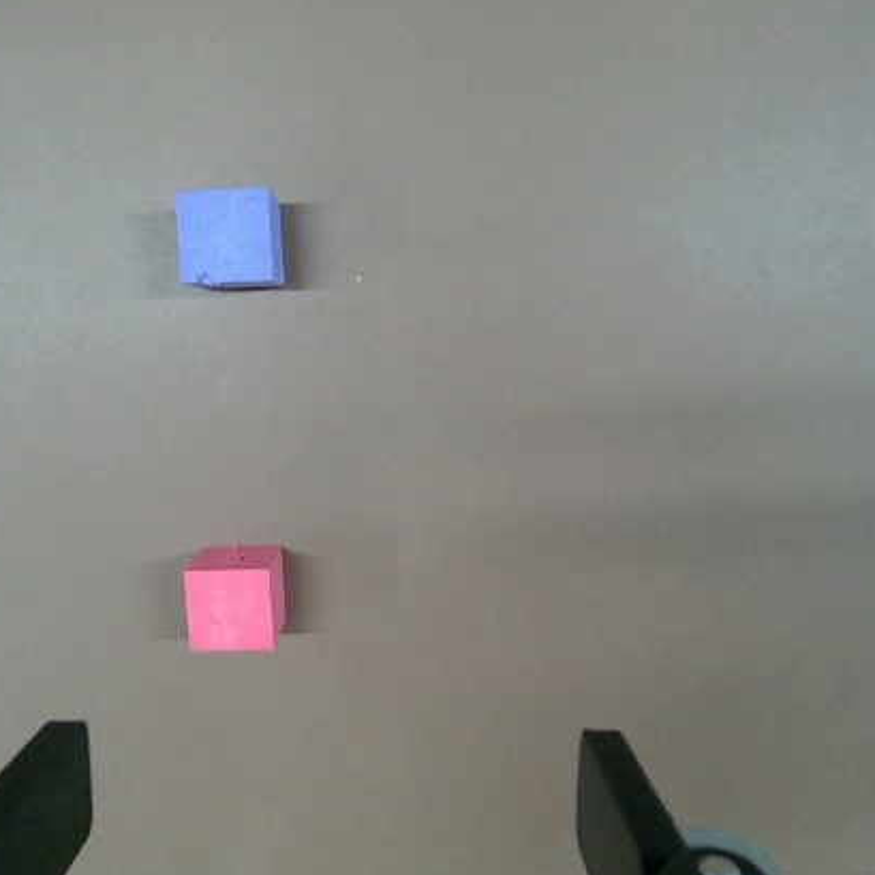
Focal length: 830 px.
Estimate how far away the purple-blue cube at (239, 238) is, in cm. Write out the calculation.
True size ≈ 6.5 cm
Edge pixels: (178, 238), (281, 238)
Size in pixels = 281 − 178 = 103 px
Distance = focal length × true size / size in pixels = 830 × 6.5 / 103 = 52.4 cm
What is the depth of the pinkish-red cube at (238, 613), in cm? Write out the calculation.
True size ≈ 7.6 cm
Edge pixels: (238, 546), (238, 651)
Size in pixels = 651 − 546 = 105 px
Distance = focal length × true size / size in pixels = 830 × 7.6 / 105 = 60.1 cm
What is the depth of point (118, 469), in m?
0.620
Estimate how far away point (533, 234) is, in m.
0.590
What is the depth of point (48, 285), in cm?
59.8
